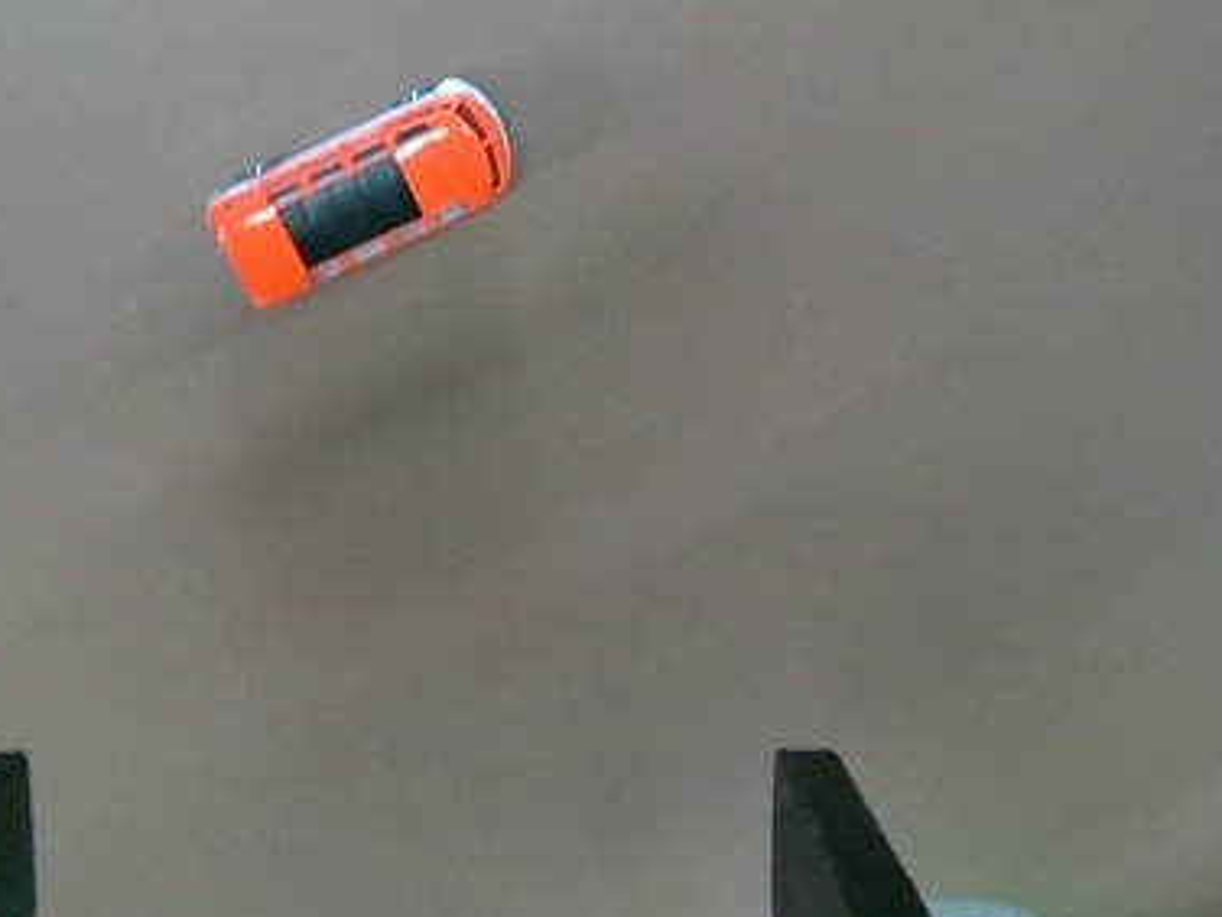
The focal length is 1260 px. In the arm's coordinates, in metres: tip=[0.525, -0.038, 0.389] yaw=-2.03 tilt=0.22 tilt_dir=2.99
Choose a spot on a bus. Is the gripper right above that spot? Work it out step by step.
Bus: pixel (359, 196)
Spot straight below the gripper: (396, 202)
Error right in the image ~ -0.015 m
Error up in the image ~ 0.003 m
Image right, in the arm's axes = (cos(yaw), sin(yaw)) = (cos(-2.03), sin(-2.03)) = (-0.443, -0.896)
Image up, in the arm's axes = (-sin(yaw), cos(yaw)) = (0.896, -0.443)
Move = error right * image right + error up * image up = -0.015 * (-0.443, -0.896) + 0.003 * (0.896, -0.443) = (0.009, 0.012) m
New position = tip + move = (0.525, -0.038) + (0.009, 0.012) = (0.534, -0.026) m
Length of the move = sqrt(0.009**2 + 0.012**2) = 0.015 m
Lined up (within 0.02 m)? 0.015 < 0.02, so yes
